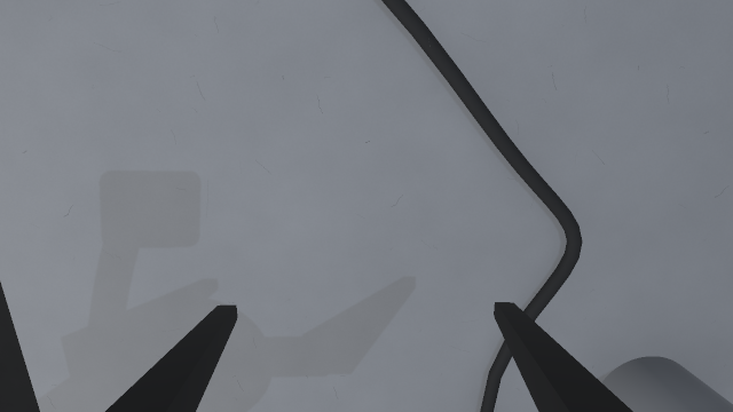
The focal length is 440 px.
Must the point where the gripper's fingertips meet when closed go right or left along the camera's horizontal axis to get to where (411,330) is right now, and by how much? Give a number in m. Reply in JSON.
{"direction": "right", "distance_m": 0.023}

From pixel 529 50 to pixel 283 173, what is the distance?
119 mm

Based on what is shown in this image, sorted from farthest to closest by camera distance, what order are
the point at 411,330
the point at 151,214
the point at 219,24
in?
the point at 411,330, the point at 151,214, the point at 219,24

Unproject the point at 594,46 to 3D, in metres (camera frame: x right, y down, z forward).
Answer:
(0.096, -0.067, 0.186)

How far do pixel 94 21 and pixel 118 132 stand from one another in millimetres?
45

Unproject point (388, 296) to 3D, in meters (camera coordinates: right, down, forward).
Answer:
(0.011, 0.045, 0.220)

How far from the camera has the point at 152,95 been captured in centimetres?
18.9

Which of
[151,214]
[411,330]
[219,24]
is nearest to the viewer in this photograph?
[219,24]

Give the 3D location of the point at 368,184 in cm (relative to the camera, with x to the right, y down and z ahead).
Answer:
(0.1, -1.0, 20.3)

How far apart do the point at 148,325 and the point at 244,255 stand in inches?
2.52

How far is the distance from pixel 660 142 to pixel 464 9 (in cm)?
10.7

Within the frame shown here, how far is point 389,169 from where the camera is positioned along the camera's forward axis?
20.1 cm

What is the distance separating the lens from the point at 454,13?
18.1cm

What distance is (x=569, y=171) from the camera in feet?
0.663

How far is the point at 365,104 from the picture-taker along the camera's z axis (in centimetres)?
19.2

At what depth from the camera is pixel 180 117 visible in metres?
0.192

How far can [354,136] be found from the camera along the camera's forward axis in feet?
0.642

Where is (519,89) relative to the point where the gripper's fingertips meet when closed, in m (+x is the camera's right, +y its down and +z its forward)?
(0.066, -0.086, 0.038)

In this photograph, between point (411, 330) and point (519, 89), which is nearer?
point (519, 89)

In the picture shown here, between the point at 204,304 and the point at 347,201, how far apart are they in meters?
0.090

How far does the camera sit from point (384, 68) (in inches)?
7.37

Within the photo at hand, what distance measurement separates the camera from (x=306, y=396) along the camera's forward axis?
0.237 m

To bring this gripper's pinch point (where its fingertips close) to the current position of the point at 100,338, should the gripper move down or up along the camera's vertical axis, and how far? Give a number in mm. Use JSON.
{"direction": "down", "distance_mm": 31}

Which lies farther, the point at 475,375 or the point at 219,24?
the point at 475,375

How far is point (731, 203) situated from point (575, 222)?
7.6 centimetres

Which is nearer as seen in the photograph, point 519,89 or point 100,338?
point 519,89

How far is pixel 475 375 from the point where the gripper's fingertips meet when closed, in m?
0.115
